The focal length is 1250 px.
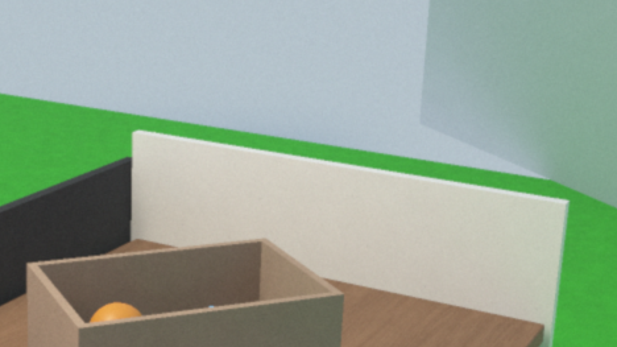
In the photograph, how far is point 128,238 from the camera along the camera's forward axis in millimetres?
2187

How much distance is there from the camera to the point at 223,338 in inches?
51.41

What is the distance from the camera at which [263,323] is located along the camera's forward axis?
52.11 inches

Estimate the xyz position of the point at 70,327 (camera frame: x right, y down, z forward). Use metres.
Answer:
(-0.241, 0.157, 1.252)

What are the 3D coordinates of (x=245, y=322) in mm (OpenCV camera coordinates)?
(-66, 157, 1313)

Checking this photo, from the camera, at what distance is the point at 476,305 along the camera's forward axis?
194.5 centimetres

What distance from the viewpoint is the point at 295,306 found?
52.64 inches

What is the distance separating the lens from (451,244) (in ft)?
6.364

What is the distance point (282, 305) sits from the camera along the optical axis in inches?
52.32

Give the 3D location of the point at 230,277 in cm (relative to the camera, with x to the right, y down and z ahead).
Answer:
(-9.5, 12.6, 151.2)

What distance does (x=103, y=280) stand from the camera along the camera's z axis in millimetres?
1435

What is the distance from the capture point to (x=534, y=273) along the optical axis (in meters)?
1.895
